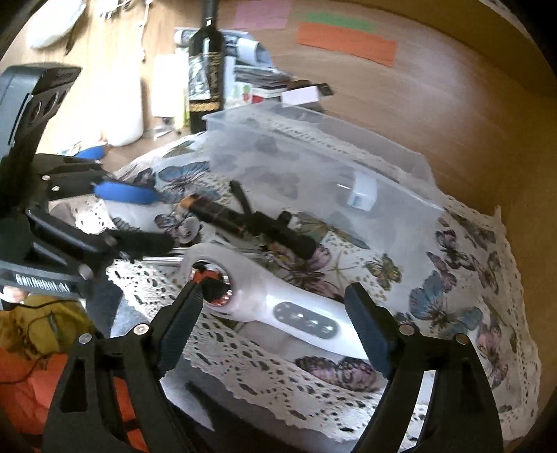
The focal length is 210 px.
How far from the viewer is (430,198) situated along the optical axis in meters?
0.16

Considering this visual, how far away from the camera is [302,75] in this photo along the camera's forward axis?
37.2 centimetres

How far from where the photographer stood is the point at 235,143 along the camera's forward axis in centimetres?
20.7

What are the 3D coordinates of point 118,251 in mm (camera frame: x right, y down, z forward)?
(-87, 11, 97)

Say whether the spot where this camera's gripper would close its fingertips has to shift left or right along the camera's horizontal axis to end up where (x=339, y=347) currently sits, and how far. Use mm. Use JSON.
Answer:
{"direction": "right", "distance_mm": 39}

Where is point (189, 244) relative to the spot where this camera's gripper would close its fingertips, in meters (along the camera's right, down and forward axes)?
(-0.071, -0.025, 0.041)

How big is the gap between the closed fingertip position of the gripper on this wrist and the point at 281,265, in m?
0.04

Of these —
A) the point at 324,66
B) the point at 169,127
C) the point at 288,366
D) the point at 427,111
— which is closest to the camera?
the point at 288,366

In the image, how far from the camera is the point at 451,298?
0.520ft

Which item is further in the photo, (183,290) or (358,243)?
(358,243)

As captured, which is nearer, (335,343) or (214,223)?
(335,343)

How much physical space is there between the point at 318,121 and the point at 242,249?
24.5 cm

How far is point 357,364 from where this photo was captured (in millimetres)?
115

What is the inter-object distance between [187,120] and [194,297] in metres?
0.42

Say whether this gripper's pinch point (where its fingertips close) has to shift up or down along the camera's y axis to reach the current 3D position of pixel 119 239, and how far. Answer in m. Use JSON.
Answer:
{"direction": "up", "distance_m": 0.032}

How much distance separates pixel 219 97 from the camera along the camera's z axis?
1.070 ft

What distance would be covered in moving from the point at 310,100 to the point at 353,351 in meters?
0.39

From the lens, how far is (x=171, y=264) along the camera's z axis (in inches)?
6.02

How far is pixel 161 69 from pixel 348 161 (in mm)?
442

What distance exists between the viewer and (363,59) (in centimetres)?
29.1

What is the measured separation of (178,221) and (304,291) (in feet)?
0.44

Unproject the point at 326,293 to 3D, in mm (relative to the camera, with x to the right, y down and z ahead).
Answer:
(41, 48, 156)

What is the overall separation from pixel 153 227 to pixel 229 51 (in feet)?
1.16

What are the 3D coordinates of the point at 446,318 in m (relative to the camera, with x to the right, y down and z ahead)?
(0.162, 0.082, 0.140)

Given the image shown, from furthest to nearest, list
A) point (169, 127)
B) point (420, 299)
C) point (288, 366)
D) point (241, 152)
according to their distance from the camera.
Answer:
point (169, 127), point (241, 152), point (420, 299), point (288, 366)

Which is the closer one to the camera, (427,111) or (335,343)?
(335,343)

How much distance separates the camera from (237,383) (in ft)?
0.33
